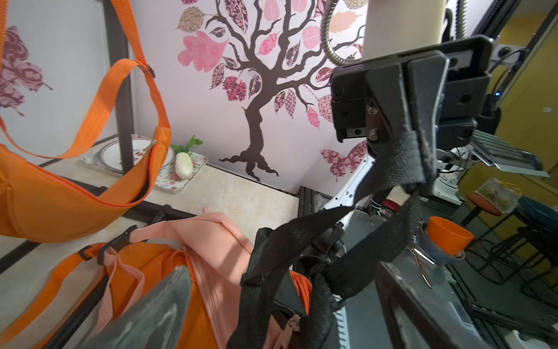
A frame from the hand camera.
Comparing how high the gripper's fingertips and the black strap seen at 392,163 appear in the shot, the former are lower.
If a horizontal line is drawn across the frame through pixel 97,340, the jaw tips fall above it.
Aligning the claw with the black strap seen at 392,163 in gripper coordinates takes 5.3 centimeters to the right and 4.8 centimeters up.
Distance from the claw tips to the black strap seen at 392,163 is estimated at 7.4 centimeters.
